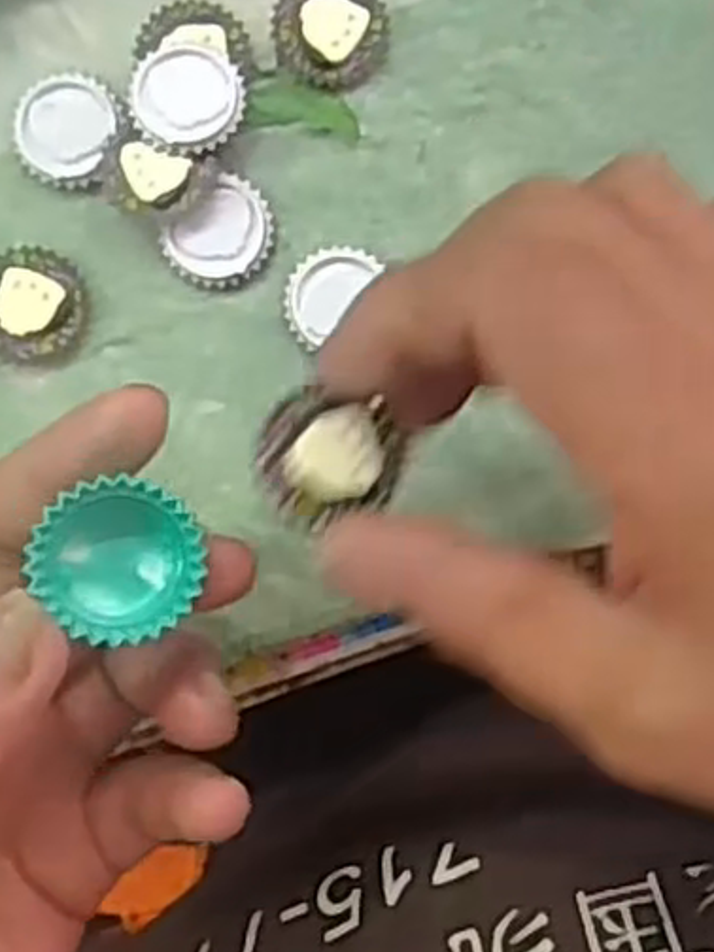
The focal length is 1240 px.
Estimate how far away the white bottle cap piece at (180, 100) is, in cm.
30.1
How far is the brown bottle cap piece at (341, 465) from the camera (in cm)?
23.5
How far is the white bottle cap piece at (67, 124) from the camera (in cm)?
30.6
